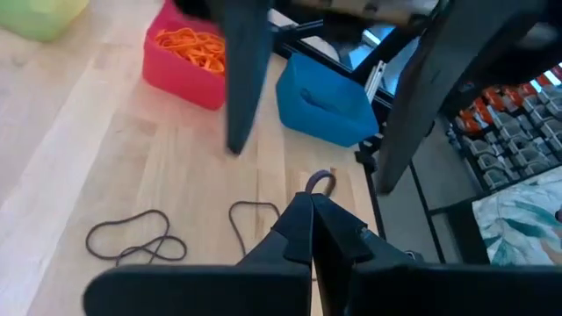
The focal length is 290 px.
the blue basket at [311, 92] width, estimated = 7.9 in.
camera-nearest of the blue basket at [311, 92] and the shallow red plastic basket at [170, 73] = The shallow red plastic basket.
